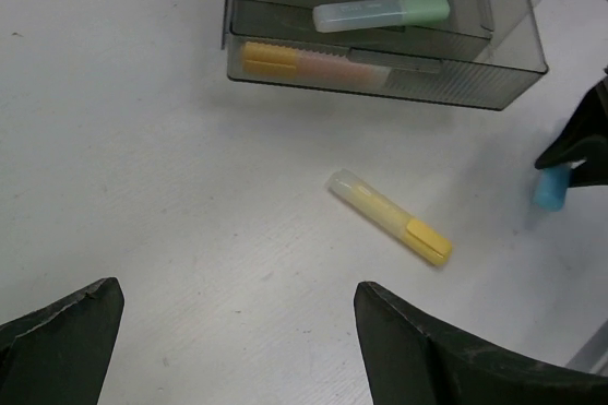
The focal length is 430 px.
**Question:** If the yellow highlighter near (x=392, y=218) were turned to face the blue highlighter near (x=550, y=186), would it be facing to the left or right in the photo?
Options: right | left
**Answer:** right

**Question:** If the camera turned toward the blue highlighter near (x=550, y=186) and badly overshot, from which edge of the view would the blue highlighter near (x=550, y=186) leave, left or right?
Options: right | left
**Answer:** left

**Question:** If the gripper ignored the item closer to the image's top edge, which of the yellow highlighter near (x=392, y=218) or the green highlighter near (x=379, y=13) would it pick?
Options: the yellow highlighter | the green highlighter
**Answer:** the yellow highlighter

